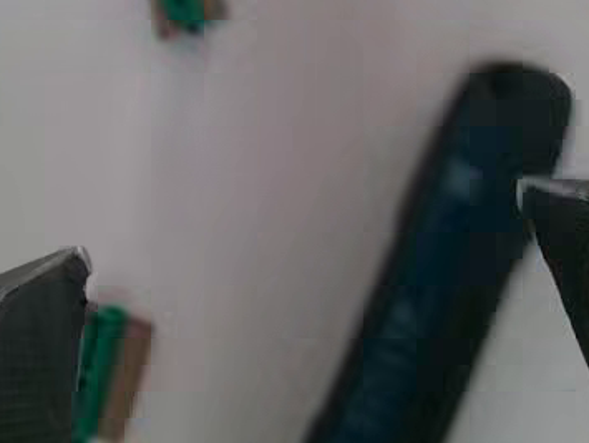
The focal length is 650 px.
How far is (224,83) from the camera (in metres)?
0.217

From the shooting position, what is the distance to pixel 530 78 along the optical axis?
0.183 metres

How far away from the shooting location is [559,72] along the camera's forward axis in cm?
20.1

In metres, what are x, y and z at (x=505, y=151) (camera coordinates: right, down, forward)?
(0.057, -0.019, 0.178)

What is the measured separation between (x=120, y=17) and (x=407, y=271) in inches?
5.27

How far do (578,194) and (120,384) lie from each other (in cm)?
15.3

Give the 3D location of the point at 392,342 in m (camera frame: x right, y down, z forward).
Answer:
(0.026, 0.032, 0.177)

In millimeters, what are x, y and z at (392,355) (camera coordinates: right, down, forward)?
(26, 36, 176)

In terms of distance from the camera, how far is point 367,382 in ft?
0.580

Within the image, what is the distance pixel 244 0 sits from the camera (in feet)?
0.716

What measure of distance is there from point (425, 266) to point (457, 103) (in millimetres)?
49

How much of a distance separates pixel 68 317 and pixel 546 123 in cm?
13.7

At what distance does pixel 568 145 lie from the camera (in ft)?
0.650

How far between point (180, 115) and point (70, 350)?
0.445 ft

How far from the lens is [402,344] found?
0.577 feet

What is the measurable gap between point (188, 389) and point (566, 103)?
0.459ft

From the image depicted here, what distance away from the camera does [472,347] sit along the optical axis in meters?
0.174

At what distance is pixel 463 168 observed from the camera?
0.179m
